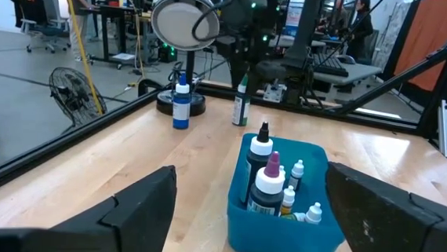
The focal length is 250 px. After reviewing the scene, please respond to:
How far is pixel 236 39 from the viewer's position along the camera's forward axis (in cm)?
46.8

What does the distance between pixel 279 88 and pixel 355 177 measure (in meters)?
0.740

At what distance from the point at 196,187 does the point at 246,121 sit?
0.884 feet

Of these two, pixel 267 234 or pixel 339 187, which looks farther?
pixel 267 234

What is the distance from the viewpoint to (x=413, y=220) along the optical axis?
61mm

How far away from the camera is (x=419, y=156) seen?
0.570 metres

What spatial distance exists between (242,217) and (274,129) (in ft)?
1.252

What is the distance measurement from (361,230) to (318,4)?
65.7 centimetres

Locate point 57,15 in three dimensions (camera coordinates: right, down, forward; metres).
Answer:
(-2.639, -1.747, 4.017)

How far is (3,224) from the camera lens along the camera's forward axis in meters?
0.309

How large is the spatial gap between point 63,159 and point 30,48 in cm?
473.8

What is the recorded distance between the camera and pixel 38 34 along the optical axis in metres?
4.160

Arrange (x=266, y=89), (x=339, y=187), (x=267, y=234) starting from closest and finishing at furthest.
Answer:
(x=339, y=187) → (x=267, y=234) → (x=266, y=89)

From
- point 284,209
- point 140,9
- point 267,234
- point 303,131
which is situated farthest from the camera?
point 140,9

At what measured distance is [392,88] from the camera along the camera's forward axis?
69.4 centimetres

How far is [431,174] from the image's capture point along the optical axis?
0.500 meters

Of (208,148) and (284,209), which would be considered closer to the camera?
(284,209)

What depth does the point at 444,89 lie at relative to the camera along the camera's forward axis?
62.4 centimetres

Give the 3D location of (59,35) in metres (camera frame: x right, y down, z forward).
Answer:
(-2.674, -1.468, 4.112)

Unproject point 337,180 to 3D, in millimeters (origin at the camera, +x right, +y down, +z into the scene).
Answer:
(43, 21, 95)

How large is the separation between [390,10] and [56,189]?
4.819 metres

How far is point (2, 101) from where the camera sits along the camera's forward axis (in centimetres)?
239.8

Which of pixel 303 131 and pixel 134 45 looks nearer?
pixel 303 131
